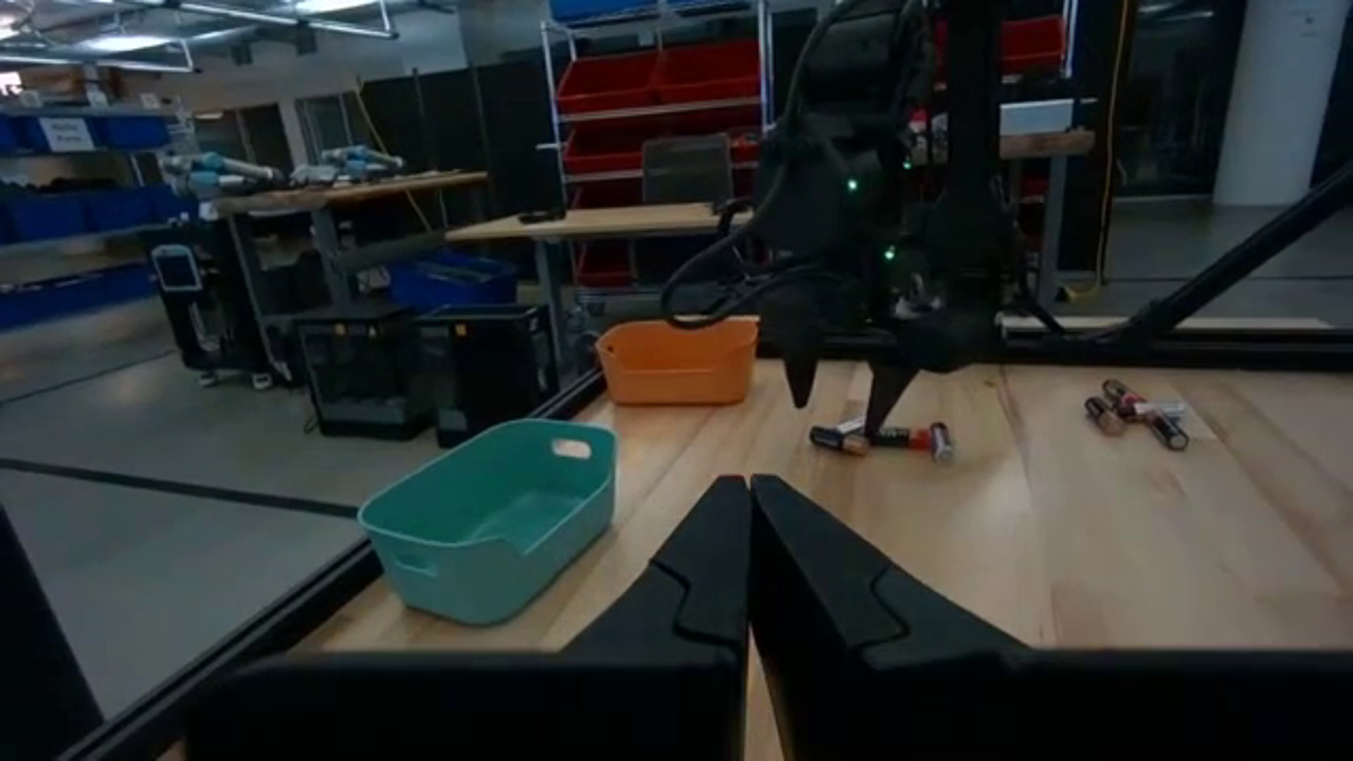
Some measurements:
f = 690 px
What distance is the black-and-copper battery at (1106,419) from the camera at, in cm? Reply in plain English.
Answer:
From the viewpoint of this photo, the black-and-copper battery at (1106,419) is 53.6cm away.
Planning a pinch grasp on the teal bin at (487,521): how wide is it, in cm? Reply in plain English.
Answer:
The physical width of the teal bin at (487,521) comes out to 15.7cm.
